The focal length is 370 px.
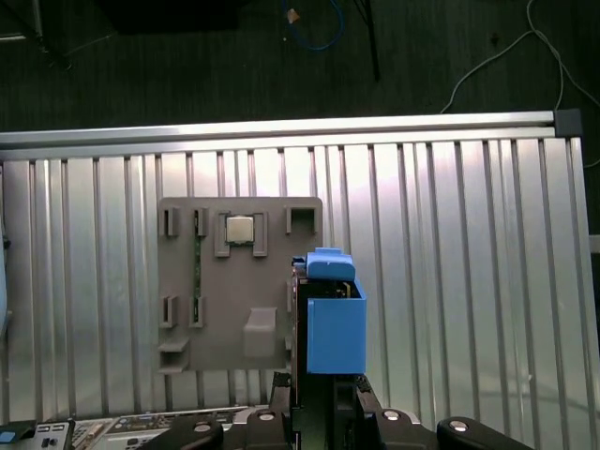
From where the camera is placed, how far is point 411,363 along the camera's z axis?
0.48 metres

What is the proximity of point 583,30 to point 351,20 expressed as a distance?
35.49 inches

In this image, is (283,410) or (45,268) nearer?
(283,410)

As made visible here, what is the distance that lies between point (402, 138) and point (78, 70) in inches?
49.72

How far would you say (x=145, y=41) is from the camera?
1.28 metres

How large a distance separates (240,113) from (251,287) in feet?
3.18

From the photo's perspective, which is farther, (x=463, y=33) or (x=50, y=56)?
(x=463, y=33)

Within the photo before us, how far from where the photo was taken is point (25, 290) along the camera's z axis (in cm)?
45.4

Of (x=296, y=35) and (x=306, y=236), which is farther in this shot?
(x=296, y=35)

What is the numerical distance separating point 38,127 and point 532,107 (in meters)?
1.77

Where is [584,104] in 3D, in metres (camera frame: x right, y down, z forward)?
(1.077, -0.472, 1.388)

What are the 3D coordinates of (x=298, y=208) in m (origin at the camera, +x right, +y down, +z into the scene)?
(-0.002, -0.025, 0.452)

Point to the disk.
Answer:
[335, 323]

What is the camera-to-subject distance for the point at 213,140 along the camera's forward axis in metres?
0.48

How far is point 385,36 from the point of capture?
134.7 cm

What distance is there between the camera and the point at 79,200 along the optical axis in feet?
1.52

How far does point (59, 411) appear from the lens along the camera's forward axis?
45.1cm

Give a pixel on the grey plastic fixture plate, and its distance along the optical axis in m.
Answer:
[239, 282], 0.461 m

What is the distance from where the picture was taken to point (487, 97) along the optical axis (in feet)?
4.47

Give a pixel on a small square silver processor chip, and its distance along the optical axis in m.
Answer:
(241, 230), 0.451 m
